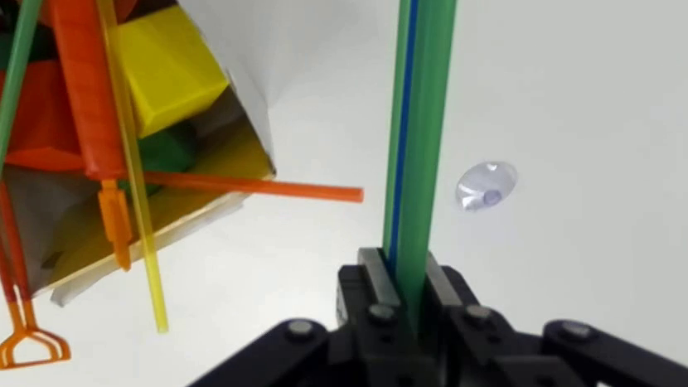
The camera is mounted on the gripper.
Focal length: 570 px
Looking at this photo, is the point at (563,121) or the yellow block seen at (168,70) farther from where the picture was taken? The point at (563,121)
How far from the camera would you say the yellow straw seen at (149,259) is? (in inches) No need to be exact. 13 in
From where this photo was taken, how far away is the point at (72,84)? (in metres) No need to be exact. 0.27 m
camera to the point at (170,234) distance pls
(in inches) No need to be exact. 13 in
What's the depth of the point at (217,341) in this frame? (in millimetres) 505 mm
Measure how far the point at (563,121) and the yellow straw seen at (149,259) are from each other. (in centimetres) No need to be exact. 31 cm
